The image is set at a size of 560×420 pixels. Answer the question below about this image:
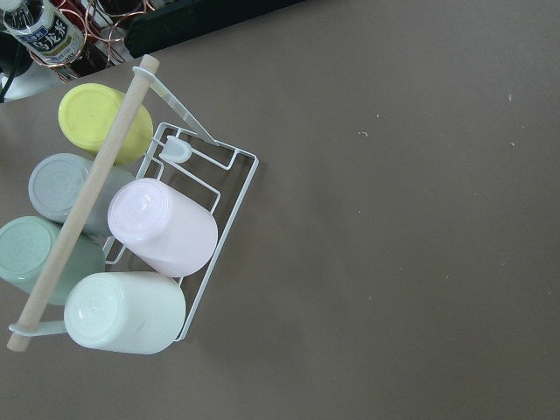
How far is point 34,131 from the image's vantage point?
21.01 inches

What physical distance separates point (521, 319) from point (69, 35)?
24.44 inches

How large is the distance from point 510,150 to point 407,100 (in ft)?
0.41

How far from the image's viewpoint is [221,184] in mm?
487

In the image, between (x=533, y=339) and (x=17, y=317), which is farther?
(x=17, y=317)

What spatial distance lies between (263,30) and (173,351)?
0.41 m

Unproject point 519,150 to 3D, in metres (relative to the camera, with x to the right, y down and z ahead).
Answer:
(0.261, -0.068, 0.444)

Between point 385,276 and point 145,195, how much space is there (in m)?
0.26

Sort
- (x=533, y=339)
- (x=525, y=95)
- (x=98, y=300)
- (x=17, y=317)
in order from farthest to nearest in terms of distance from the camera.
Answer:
1. (x=17, y=317)
2. (x=525, y=95)
3. (x=533, y=339)
4. (x=98, y=300)

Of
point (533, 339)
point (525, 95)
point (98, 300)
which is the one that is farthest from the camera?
point (525, 95)

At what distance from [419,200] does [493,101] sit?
0.463 ft

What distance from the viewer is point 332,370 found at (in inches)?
17.05

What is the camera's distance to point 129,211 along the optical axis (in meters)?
0.32

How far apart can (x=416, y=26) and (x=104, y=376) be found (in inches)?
21.63

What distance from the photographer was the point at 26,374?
18.88 inches

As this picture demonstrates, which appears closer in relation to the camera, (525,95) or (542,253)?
(542,253)

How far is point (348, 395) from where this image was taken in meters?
0.43

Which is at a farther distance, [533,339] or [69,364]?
[69,364]

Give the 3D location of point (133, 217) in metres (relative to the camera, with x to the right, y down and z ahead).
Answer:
(-0.116, 0.004, 0.321)

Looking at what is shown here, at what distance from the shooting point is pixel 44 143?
52.8 cm

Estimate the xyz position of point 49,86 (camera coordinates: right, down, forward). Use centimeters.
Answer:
(-35.9, -19.6, 63.1)

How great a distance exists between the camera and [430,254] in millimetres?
439

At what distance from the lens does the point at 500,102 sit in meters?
0.46
